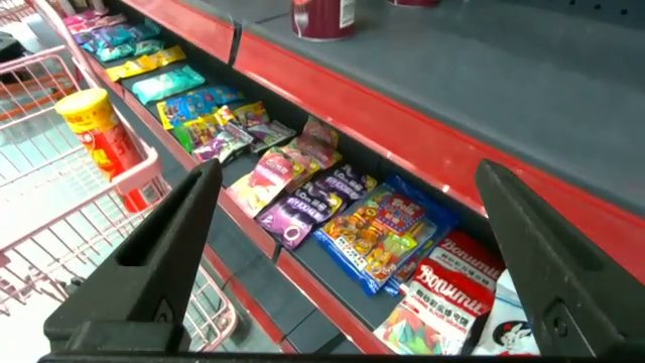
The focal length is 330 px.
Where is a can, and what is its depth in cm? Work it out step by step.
Location: (320, 16)
Edge pixels: (291, 20), (354, 20)
Apparent span = 354 - 291 = 63 px
Real span: about 5.8 cm
Distance = focal length * real span / apparent span = 330 * 5.8 / 63 = 30.4 cm
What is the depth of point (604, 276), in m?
0.076
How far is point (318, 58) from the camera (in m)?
0.283
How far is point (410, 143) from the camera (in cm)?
23.3
